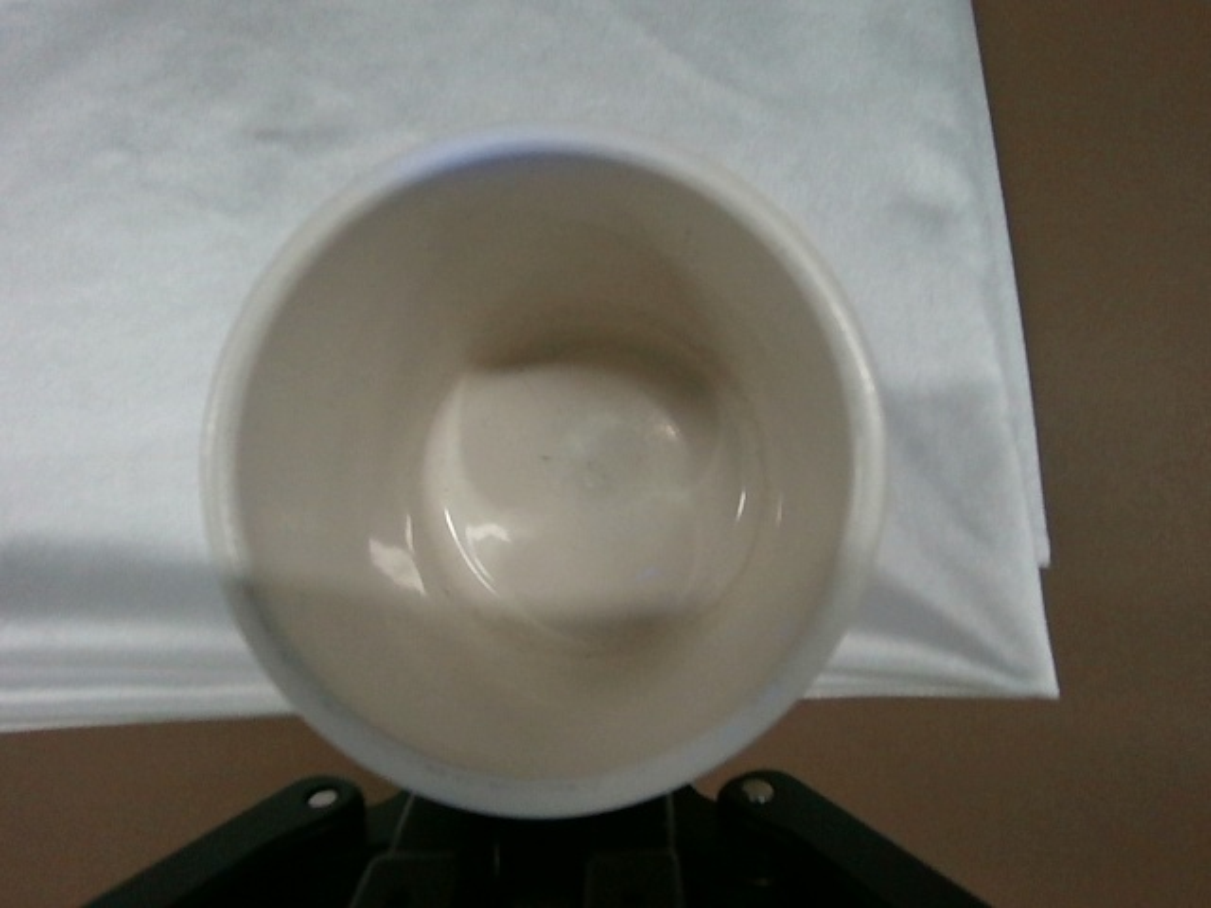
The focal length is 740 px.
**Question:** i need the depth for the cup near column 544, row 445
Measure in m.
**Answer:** 0.186

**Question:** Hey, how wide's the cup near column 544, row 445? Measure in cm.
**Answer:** 9.7

